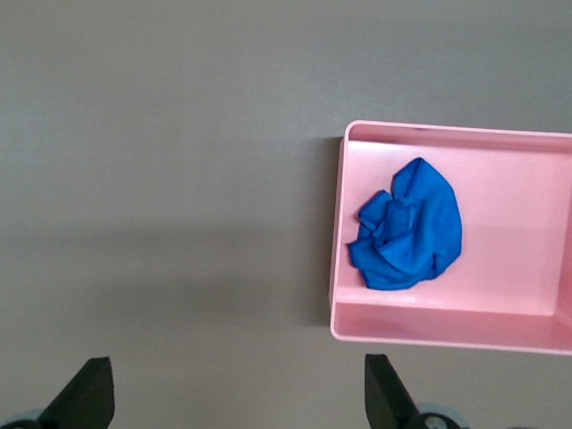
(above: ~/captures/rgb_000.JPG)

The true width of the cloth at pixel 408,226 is 161 mm.
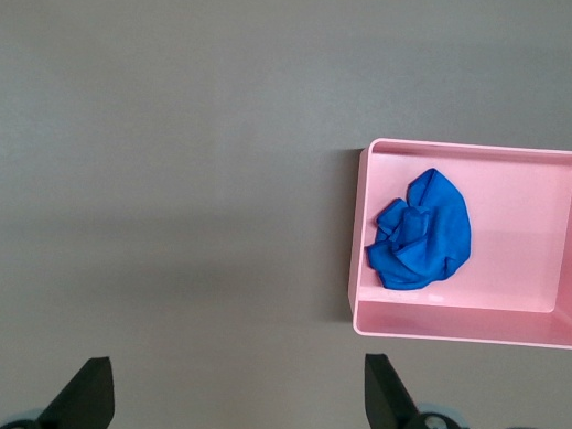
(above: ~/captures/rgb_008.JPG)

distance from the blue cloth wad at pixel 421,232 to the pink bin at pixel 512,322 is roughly 180 mm
